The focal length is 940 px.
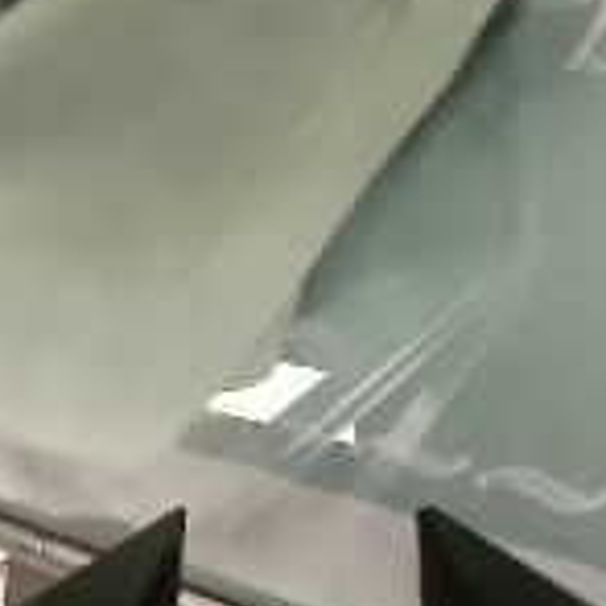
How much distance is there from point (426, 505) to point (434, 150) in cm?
10.5

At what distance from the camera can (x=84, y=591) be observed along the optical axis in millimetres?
146

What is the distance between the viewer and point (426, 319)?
0.244 metres

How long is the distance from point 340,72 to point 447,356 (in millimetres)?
79

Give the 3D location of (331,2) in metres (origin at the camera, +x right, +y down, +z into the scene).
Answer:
(0.006, -0.062, 0.199)

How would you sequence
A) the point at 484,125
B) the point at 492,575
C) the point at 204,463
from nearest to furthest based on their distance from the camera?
the point at 492,575 < the point at 484,125 < the point at 204,463

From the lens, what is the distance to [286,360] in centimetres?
27.6

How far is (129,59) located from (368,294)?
8.8 centimetres

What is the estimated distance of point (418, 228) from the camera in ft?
0.768

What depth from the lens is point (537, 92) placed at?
205 mm

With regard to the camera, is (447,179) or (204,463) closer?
(447,179)

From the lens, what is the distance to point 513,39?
20.3cm

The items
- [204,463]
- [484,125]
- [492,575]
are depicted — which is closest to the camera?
[492,575]

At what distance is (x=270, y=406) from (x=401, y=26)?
0.416ft

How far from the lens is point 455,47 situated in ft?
0.674

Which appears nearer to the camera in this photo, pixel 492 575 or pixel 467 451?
pixel 492 575

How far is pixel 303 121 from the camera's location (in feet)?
0.702

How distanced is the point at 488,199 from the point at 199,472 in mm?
150

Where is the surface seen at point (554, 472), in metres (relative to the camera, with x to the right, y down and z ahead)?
(0.065, 0.044, 0.242)

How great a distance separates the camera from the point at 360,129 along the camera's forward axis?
21.8cm

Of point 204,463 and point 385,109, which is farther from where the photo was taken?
point 204,463

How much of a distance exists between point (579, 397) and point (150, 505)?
178 millimetres

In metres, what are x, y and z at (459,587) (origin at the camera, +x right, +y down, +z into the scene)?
(0.027, 0.049, 0.160)
